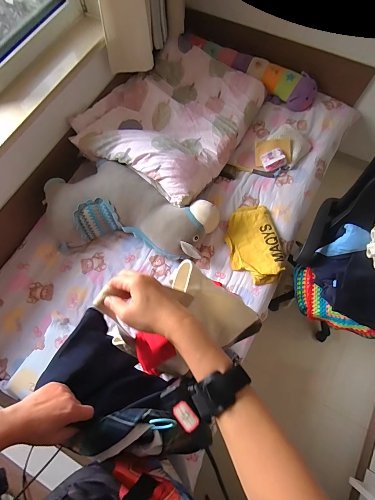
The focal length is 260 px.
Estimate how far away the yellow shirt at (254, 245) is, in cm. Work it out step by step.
Edges: (257, 206), (257, 285)
Actual span ≈ 38.7 cm
Span in pixels = 285 − 206 = 79 px
Depth = focal length × actual span / span in pixels = 260 × 38.7 / 79 = 127.4 cm
